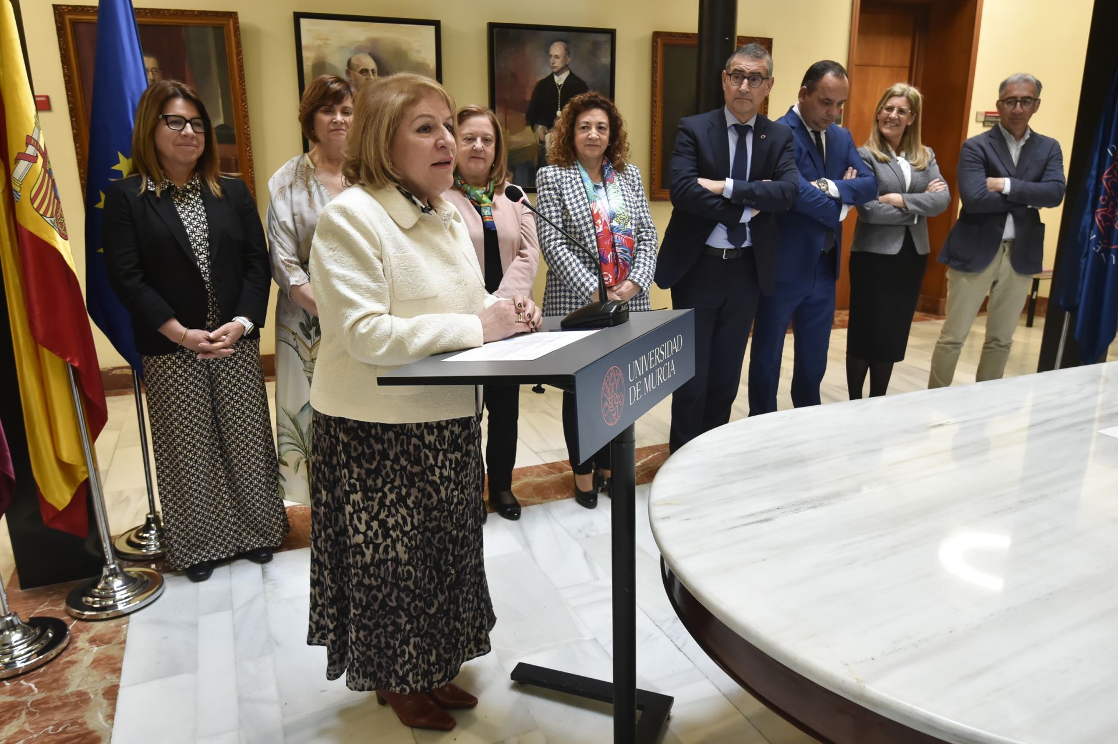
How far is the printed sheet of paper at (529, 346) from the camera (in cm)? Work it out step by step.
Opposite edges: (458, 361), (595, 330)
Actual size across the view ≈ 23.3 cm
Apparent size = √((595 - 458)² + (361 - 330)²) = 140 px
Focal length ≈ 750 px
Depth = focal length · actual size / apparent size = 750 · 23.3 / 140 = 124.8 cm
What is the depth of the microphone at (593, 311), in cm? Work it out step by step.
Opposite edges: (517, 185), (578, 329)
Actual size across the view ≈ 30.1 cm
Apparent size = √((578 - 517)² + (329 - 185)²) = 156 px
Depth = focal length · actual size / apparent size = 750 · 30.1 / 156 = 144.7 cm
